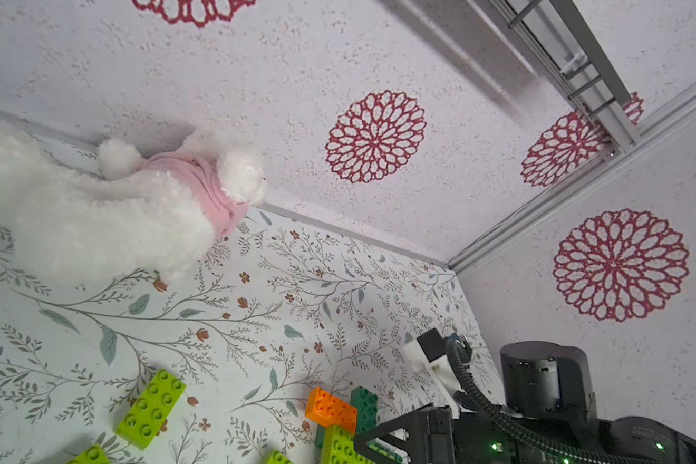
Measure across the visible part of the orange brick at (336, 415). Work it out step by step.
Real span ≈ 6.9 cm
Edges: (308, 399), (355, 426)
Span in the image = √((355 - 308)² + (426 - 399)²) = 54 px
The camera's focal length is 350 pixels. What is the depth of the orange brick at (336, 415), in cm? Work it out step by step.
Depth = focal length × real span / span in the image = 350 × 6.9 / 54 = 44.7 cm
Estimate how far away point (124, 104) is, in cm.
46.6
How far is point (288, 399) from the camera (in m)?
0.45
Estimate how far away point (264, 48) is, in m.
0.44
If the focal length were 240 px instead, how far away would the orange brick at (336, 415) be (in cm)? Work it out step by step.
Depth = focal length × real span / span in the image = 240 × 6.9 / 54 = 30.7 cm
